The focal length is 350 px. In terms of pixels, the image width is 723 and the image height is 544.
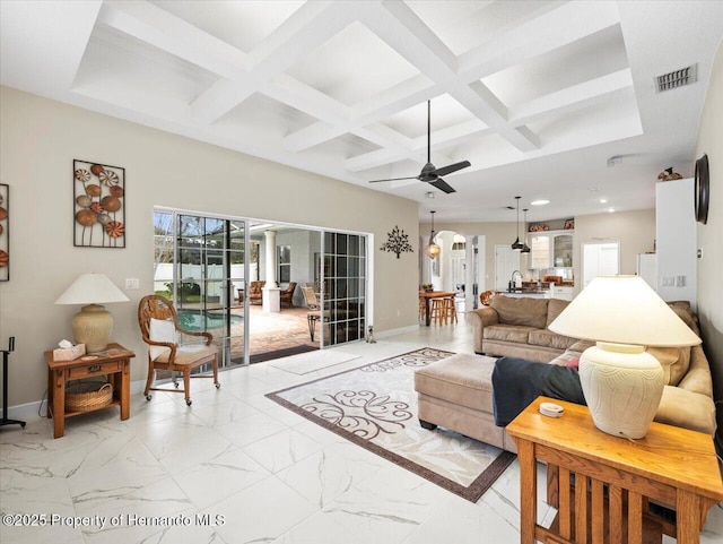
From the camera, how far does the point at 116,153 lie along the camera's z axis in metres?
3.56

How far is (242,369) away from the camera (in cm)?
462

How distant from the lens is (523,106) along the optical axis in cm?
364

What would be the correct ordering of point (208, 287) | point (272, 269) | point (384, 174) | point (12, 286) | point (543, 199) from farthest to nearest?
point (272, 269), point (543, 199), point (384, 174), point (208, 287), point (12, 286)

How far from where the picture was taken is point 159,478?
219 cm

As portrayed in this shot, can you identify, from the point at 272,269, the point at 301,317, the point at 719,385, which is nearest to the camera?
the point at 719,385

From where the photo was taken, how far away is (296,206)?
5238 millimetres

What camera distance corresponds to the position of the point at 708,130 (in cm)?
287

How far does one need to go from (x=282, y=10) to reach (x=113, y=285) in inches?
106

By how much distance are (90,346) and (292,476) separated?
7.17 ft

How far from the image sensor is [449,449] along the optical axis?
8.35 feet

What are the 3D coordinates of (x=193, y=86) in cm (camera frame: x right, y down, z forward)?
(-177, -196, 369)

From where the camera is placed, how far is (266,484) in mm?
2141

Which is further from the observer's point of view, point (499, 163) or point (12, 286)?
point (499, 163)

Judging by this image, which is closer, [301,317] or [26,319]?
[26,319]

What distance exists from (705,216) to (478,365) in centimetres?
229

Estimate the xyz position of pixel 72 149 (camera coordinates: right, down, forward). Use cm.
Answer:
(-273, -115, 330)

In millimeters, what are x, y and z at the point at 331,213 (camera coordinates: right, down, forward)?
(-494, -969, 5758)

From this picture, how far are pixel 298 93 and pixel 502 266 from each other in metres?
8.91

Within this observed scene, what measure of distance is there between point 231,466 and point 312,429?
71 centimetres

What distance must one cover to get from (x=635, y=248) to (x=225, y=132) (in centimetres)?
953

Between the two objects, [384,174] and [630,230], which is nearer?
[384,174]

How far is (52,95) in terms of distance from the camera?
3125 millimetres
